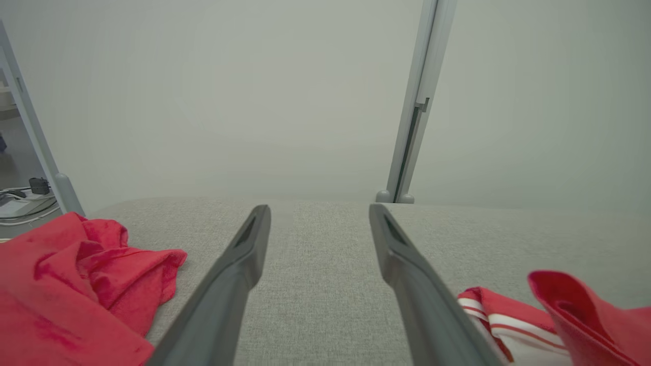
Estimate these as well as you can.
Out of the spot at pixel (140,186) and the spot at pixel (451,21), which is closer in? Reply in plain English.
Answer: Depth-wise, of the spot at pixel (140,186) and the spot at pixel (451,21), the nearer is the spot at pixel (451,21).
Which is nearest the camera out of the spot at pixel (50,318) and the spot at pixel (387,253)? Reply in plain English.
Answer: In the comparison between the spot at pixel (50,318) and the spot at pixel (387,253), the closer to the camera is the spot at pixel (387,253).
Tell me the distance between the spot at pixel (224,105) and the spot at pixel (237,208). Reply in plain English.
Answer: The direct distance between the spot at pixel (224,105) and the spot at pixel (237,208) works out to 37.3 centimetres.
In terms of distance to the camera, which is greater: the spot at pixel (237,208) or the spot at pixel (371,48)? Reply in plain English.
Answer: Depth comparison of the spot at pixel (237,208) and the spot at pixel (371,48): the farther is the spot at pixel (371,48).
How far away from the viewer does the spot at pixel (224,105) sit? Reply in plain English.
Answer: The scene depth at the spot at pixel (224,105) is 63.5 centimetres.
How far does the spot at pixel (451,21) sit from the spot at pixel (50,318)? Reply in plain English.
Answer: The Euclidean distance from the spot at pixel (50,318) to the spot at pixel (451,21) measures 75.0 centimetres.
